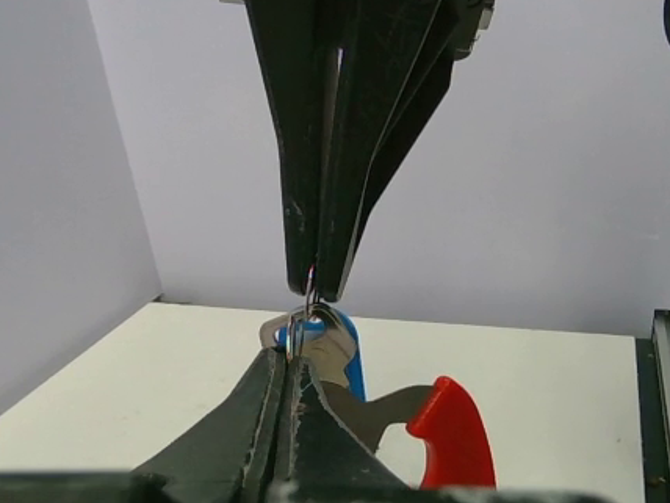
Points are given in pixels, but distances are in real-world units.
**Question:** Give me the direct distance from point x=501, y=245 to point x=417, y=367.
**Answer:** 19.9 centimeters

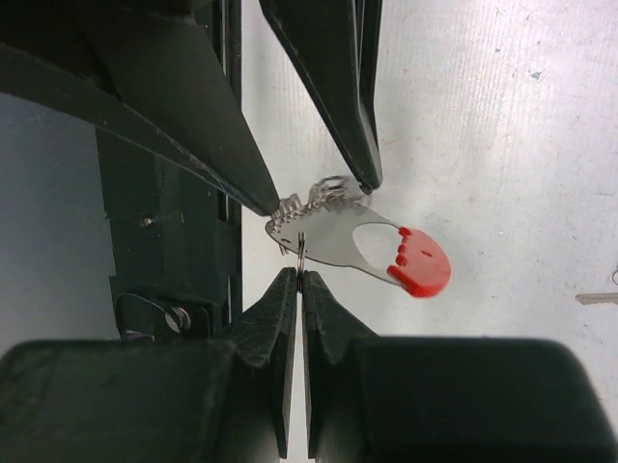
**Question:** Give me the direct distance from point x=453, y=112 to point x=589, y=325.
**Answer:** 19.5 centimeters

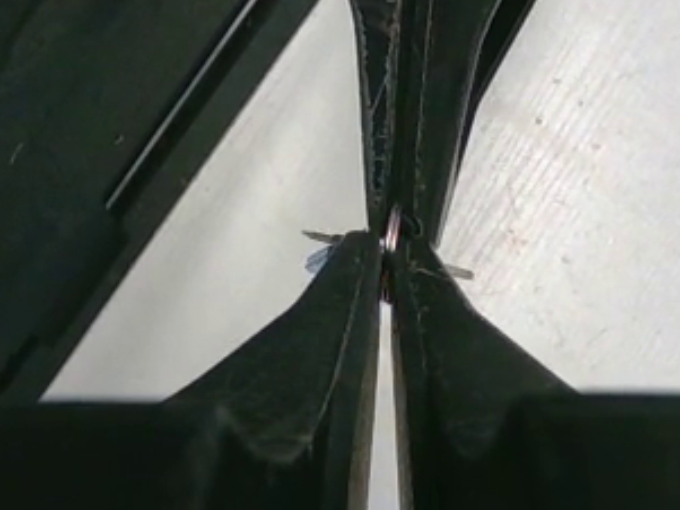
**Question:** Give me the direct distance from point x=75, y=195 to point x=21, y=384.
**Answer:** 7.7 centimeters

